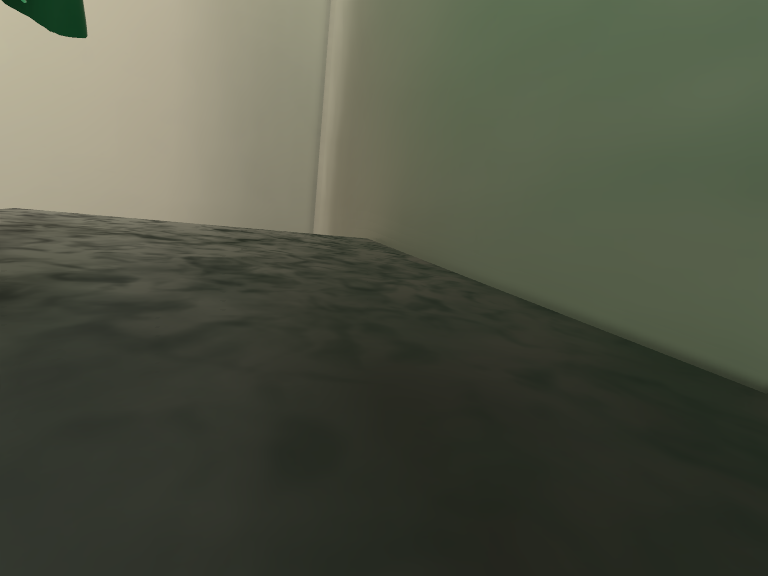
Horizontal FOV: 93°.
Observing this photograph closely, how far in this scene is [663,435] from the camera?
3.83 inches

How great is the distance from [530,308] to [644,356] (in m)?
0.072

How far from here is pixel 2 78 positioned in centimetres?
77.8

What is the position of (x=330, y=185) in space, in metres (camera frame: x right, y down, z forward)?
(-0.130, -0.250, 0.888)

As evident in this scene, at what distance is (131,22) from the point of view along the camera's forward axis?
2.719 ft

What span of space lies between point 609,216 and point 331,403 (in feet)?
0.642

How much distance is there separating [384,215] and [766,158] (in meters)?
0.427

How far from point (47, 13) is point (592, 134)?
55.0cm

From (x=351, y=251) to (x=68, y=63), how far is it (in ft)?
2.984

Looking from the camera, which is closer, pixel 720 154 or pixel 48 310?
pixel 48 310

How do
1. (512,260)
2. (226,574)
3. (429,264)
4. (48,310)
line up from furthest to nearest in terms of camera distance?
(429,264) > (512,260) > (48,310) > (226,574)

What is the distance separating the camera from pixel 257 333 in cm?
13.3

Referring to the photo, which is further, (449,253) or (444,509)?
(449,253)

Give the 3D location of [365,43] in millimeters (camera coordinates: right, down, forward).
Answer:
(-33, -441, 657)

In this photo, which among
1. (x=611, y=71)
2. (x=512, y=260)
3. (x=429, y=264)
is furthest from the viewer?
(x=429, y=264)

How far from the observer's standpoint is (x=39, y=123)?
0.816 m

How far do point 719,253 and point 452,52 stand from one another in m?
0.322

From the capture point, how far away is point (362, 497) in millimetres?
64

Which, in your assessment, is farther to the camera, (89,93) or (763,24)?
(89,93)

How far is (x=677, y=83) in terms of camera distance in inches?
6.97

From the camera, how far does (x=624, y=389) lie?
123 millimetres

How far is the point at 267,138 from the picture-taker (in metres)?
0.982

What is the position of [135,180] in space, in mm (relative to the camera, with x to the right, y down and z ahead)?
(-617, -267, 903)
